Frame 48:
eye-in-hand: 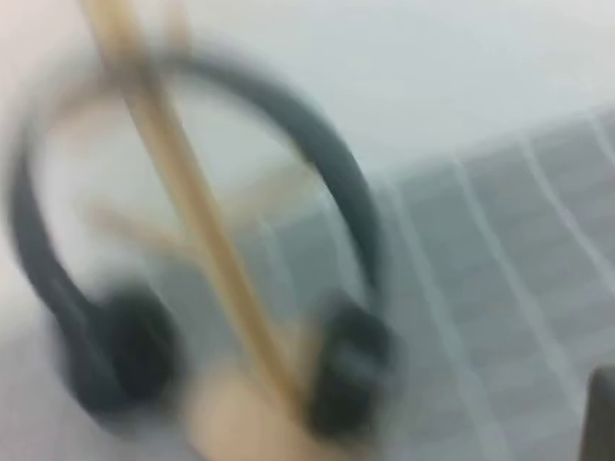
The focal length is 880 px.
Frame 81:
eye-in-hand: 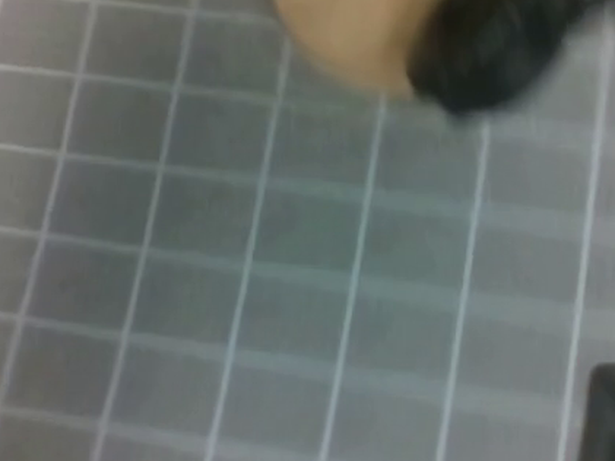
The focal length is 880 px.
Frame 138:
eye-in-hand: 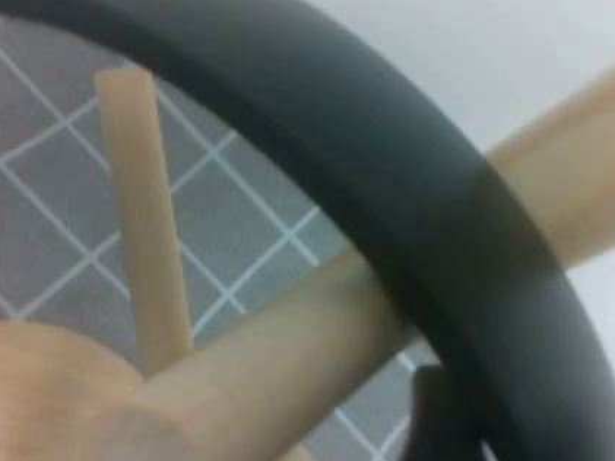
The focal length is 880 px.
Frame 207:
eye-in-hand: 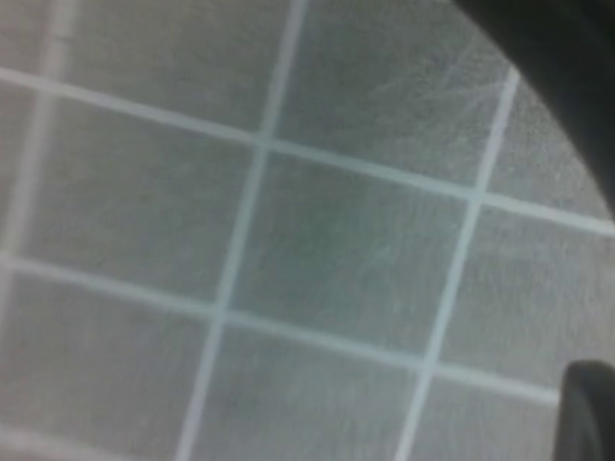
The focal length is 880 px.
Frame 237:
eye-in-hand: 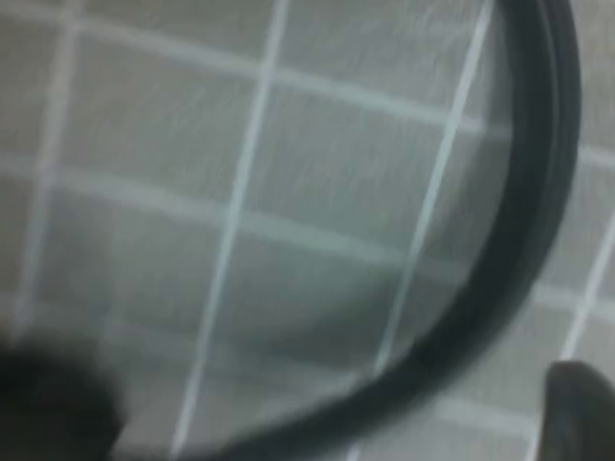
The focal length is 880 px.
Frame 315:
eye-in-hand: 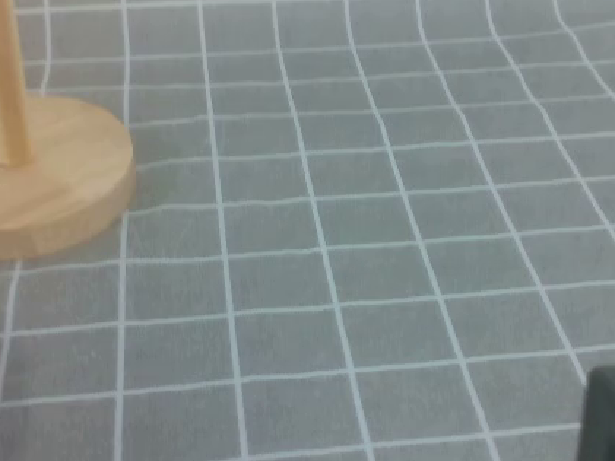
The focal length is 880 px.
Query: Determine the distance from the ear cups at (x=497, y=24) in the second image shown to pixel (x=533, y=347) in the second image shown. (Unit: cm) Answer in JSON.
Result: {"value_cm": 13.9}
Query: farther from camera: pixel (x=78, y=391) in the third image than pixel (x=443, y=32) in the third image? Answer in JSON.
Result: {"value": false}
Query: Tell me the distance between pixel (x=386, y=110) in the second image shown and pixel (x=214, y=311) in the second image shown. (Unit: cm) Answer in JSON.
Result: {"value_cm": 12.3}
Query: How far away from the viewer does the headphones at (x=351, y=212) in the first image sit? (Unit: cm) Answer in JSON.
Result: {"value_cm": 44.2}
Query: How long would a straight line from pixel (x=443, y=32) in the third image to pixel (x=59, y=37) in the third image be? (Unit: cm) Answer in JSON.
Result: {"value_cm": 16.7}
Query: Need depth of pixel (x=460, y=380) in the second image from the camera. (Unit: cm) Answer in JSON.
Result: {"value_cm": 37.7}
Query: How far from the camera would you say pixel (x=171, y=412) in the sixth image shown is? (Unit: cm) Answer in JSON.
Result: {"value_cm": 35.6}
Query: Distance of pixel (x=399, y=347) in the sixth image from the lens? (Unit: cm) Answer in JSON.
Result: {"value_cm": 38.6}
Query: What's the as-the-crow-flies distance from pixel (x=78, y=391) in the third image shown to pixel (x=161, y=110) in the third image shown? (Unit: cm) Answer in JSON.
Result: {"value_cm": 15.1}
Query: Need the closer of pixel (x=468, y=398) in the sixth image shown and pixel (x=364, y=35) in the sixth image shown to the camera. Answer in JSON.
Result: {"value": "pixel (x=468, y=398) in the sixth image shown"}
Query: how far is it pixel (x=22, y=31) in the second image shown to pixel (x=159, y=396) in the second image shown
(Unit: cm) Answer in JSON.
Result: {"value_cm": 19.5}
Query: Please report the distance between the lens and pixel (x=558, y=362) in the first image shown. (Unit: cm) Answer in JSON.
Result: {"value_cm": 46.4}
